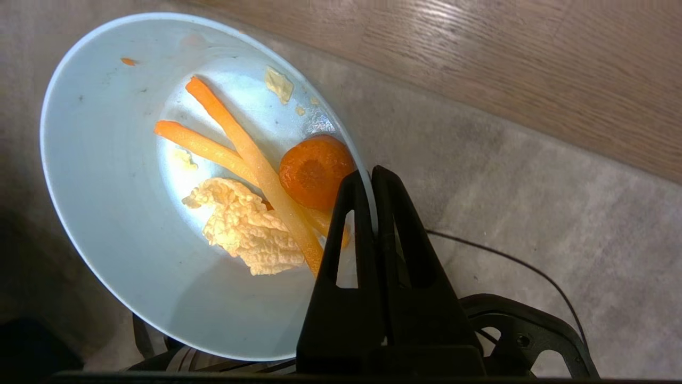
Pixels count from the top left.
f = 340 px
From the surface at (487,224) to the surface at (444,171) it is one hundred forty-four millimetres.
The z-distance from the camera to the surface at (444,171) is six hundred seventy-seven millimetres.
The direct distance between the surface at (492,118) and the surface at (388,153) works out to two hundred two millimetres.
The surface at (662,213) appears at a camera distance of six hundred forty-three millimetres.
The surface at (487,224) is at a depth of six hundred ninety-eight millimetres.
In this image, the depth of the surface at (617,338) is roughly seven hundred thirty-six millimetres.
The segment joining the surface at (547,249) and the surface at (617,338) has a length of two hundred seventy-three millimetres.
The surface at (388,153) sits six hundred eighty millimetres from the camera.
